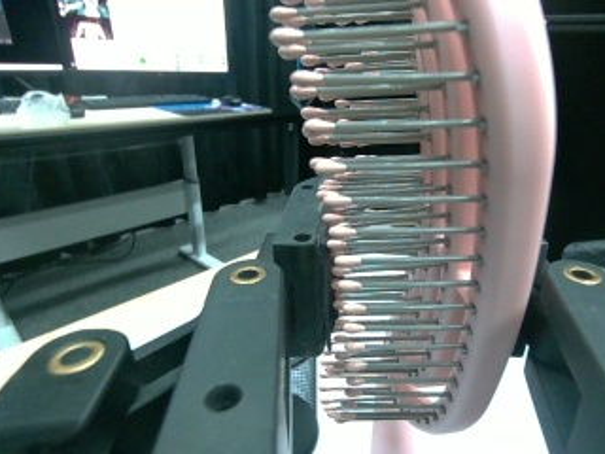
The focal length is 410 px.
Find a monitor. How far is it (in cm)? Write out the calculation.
Location: (127, 34)
Edge pixels: (63, 36), (225, 36)
Size in the image = 225 - 63 = 162 px
Actual size ≈ 58.8 cm
Distance from the camera = focal length × actual size / size in the image = 410 × 58.8 / 162 = 148.8 cm
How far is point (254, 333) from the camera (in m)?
0.063
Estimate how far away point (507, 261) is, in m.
0.071
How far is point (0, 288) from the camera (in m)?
1.629
